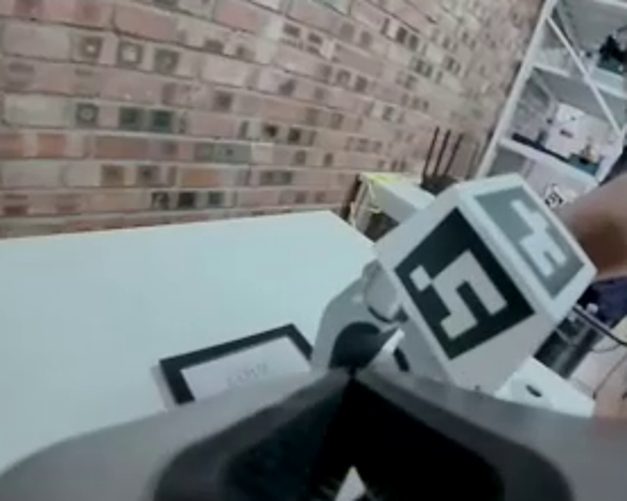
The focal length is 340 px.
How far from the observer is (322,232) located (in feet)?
2.149

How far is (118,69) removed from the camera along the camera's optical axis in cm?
54.4

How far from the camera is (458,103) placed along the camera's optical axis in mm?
1424

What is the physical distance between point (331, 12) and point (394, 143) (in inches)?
24.18

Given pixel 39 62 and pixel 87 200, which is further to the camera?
pixel 87 200

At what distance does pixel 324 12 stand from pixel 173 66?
428 millimetres

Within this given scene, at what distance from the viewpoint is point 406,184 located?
1268 mm

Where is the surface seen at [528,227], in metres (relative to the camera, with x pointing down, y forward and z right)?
(-0.008, 0.129, 0.091)

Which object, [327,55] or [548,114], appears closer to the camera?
[327,55]

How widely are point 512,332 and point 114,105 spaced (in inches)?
28.54

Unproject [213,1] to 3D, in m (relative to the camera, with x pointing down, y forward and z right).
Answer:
(-0.504, 0.577, -0.212)

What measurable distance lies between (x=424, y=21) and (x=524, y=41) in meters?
1.116

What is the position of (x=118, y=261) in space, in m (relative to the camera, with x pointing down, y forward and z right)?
(0.019, 0.409, -0.249)

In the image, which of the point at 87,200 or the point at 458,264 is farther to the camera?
the point at 87,200

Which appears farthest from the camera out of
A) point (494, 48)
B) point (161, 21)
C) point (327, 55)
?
point (494, 48)

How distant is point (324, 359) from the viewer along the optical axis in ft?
0.763

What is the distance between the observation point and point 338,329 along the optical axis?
0.721 feet

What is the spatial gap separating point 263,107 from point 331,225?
0.367 m

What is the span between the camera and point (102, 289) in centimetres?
36.1

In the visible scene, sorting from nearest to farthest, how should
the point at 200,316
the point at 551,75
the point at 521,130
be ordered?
the point at 200,316
the point at 551,75
the point at 521,130

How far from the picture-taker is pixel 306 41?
777 millimetres

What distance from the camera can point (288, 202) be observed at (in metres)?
1.065

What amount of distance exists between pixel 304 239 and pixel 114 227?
1.480ft
